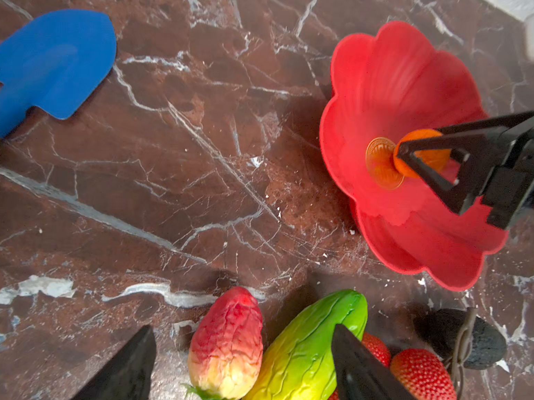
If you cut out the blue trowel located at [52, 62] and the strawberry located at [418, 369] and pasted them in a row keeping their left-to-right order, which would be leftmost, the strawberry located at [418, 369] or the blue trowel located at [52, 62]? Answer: the blue trowel
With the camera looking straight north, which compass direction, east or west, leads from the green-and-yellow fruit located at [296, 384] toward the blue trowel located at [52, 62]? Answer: west
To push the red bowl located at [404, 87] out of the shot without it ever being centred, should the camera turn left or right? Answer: left
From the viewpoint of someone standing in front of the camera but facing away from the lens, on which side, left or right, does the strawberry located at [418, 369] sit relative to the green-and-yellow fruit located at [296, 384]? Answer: right
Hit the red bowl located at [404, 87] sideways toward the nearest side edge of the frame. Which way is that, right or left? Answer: right
